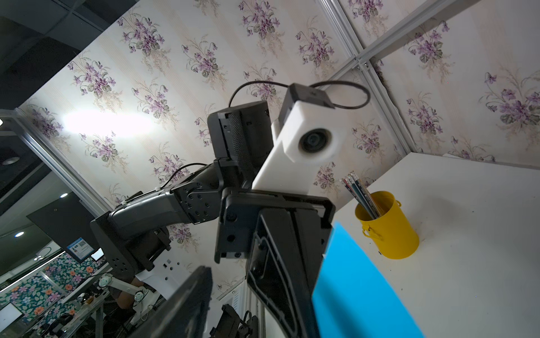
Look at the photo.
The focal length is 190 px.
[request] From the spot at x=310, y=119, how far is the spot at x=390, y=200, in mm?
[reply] around 428mm
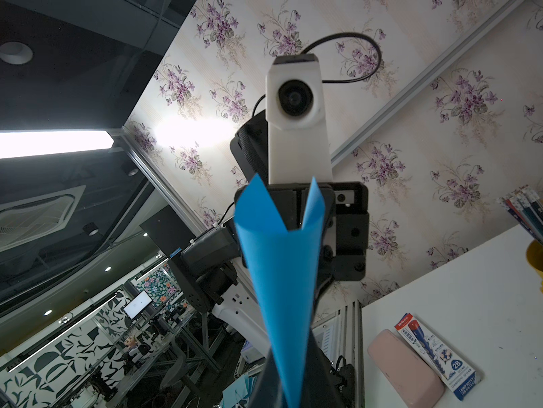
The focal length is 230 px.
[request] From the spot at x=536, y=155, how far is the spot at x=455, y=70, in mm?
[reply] around 264mm
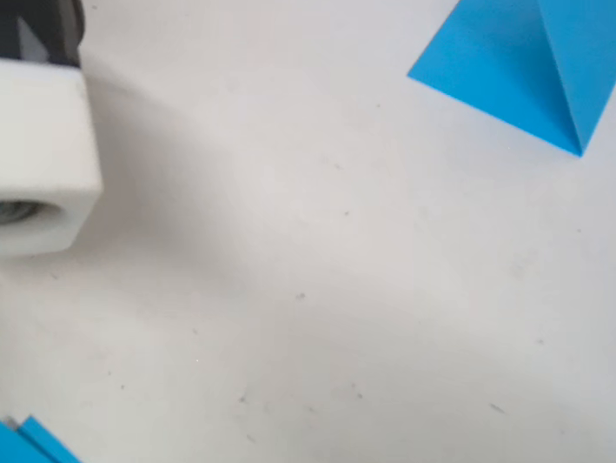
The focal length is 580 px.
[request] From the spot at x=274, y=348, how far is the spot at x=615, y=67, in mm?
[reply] around 165mm
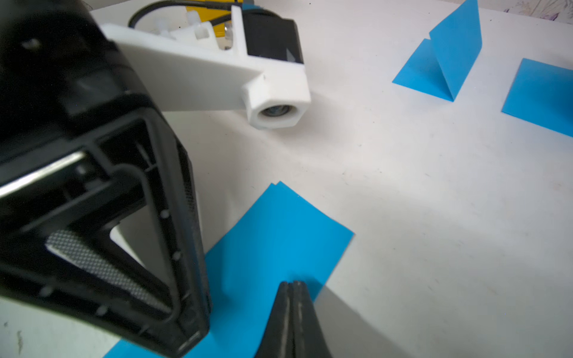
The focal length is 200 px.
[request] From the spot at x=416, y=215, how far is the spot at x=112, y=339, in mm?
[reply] around 170mm
